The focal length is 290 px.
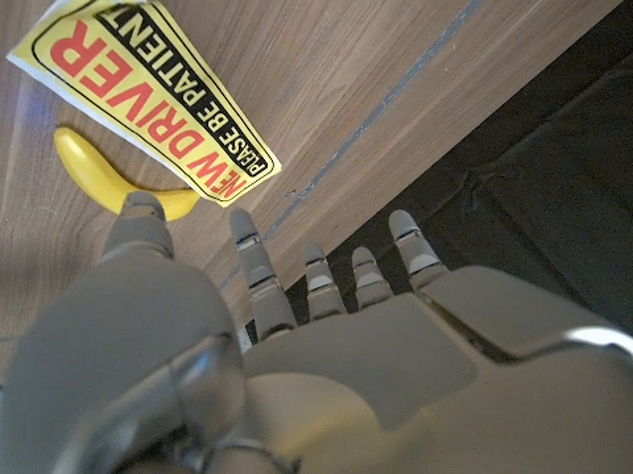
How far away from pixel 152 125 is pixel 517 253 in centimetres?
57.8

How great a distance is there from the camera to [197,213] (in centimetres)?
41.6

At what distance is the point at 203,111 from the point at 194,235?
8.22 inches

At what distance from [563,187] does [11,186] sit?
2.379 ft

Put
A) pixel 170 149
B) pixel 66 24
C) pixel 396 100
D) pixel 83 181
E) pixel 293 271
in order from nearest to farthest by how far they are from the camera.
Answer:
pixel 66 24, pixel 83 181, pixel 170 149, pixel 396 100, pixel 293 271

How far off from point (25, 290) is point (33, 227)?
0.136m

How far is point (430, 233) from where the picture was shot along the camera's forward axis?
62.9 cm

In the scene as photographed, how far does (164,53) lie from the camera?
0.789ft

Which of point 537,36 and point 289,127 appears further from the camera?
point 537,36

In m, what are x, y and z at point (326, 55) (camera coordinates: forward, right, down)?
(0.320, 0.009, -0.177)

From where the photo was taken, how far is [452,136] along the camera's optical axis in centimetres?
58.0

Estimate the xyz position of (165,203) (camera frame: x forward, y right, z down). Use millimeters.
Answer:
(344, -186, -38)

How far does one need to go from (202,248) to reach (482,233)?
0.503m

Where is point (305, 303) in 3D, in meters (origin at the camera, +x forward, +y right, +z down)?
(0.824, -0.035, 0.173)

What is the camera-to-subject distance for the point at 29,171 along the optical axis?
0.257m

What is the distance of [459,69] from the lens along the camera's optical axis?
438 mm

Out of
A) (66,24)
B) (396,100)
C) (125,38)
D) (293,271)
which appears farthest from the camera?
(293,271)

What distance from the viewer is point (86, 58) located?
0.215 meters

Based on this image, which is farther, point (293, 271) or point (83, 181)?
point (293, 271)

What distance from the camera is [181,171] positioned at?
0.341m

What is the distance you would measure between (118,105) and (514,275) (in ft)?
2.007

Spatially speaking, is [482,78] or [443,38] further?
[482,78]

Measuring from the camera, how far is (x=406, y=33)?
0.348 meters
